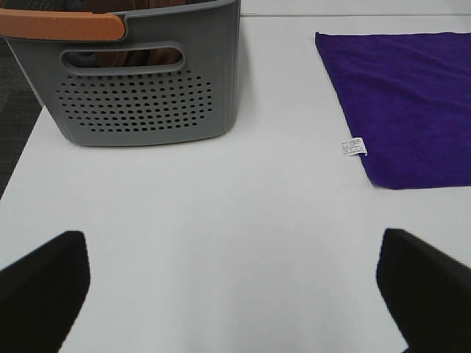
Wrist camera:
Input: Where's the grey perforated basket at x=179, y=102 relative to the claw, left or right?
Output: left
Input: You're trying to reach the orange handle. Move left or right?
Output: left
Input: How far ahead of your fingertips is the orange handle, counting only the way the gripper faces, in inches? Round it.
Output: 10 in
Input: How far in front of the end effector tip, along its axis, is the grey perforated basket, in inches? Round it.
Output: 12 in
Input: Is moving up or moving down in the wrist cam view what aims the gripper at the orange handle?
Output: up
